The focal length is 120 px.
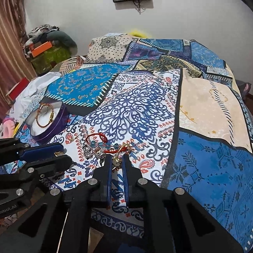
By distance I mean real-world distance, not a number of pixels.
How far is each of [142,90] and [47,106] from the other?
8.14 inches

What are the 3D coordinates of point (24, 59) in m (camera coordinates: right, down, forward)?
(-1.434, -1.001, 1.040)

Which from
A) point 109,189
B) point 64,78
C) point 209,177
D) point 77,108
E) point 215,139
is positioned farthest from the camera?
point 64,78

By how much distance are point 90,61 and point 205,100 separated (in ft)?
1.868

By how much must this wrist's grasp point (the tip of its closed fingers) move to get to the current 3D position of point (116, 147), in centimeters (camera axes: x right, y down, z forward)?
(0.0, -1.5, 0.8)

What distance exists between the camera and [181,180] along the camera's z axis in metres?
0.102

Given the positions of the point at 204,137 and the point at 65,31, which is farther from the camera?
the point at 65,31

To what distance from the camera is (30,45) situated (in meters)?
0.947

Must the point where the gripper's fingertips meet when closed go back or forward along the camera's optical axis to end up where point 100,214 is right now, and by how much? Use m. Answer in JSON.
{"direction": "back", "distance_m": 0.050}

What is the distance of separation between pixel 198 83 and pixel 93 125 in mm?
257

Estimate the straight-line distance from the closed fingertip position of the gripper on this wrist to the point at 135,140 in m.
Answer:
0.034

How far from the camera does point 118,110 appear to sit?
6.63 inches

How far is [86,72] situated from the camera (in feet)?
1.126

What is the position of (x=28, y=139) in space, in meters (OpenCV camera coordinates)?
(-0.220, 0.030, 0.202)

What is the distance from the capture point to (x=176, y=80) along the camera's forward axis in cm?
21.2

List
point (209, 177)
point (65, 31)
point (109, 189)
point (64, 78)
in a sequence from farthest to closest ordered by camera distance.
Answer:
point (65, 31)
point (64, 78)
point (209, 177)
point (109, 189)

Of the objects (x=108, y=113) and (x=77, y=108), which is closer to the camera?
(x=108, y=113)

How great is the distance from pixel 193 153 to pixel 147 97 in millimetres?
103

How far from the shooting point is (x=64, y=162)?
0.113 m

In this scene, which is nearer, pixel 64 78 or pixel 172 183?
pixel 172 183

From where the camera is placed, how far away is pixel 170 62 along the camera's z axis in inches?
14.61

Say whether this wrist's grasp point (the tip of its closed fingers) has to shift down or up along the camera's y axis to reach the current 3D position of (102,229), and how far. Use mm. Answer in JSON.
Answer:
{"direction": "down", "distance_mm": 40}

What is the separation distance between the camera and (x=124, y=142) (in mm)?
140

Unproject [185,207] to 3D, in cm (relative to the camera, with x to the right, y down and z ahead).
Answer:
(3.5, 4.6, 5.1)

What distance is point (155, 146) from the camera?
0.432 ft

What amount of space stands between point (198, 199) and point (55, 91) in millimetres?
377

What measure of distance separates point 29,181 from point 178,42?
0.856 metres
